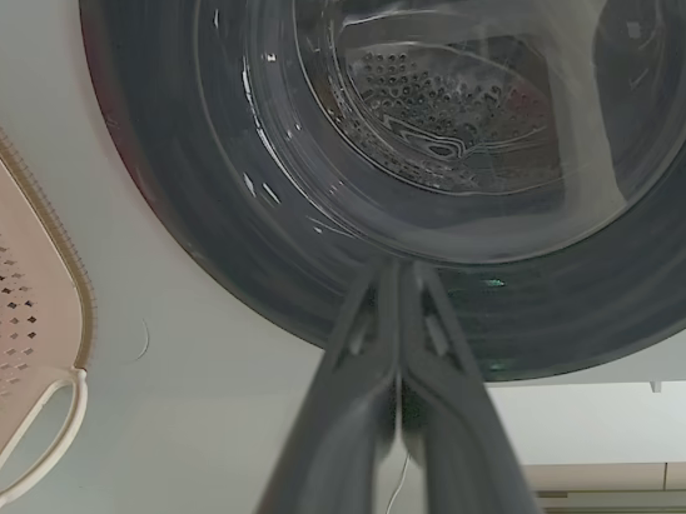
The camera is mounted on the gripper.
[request] How much farther away does point <261, 89> sit than point <674, 188> in millimetres?
[reply] 58
[request] So how far away from us is point <155, 68> in this picture in millimetres?
[reply] 371
[request] camera distance: point <627, 292> less than point <70, 254>?
[reply] yes
[request] What's the straight distance from point <495, 284> over to point <627, 292> in millimetres?
[reply] 93
[request] So how far away from us is point <526, 141> in this picture in millimetres?
[reply] 427
[request] From point <674, 188>, how far is point <526, 141> in millimetres?
[reply] 106
